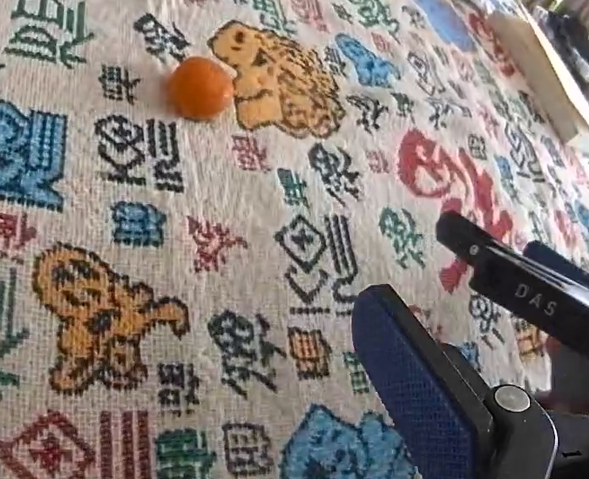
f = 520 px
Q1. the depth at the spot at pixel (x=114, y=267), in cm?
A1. 19.5 centimetres.

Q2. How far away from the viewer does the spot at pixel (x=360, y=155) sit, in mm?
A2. 317 millimetres.

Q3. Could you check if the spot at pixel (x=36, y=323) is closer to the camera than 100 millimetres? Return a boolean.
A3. False

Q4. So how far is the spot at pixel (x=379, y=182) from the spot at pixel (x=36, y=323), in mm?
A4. 215 millimetres.

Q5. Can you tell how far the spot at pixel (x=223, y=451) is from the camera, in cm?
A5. 18.8 centimetres.

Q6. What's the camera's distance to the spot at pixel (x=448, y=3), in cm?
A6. 56.3 centimetres.

